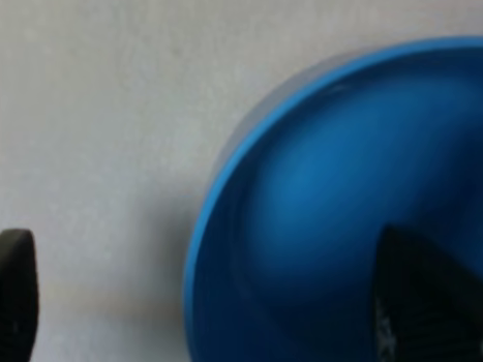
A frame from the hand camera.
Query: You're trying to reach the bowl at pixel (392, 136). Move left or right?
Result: right
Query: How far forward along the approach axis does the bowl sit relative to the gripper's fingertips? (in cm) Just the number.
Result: 7.4
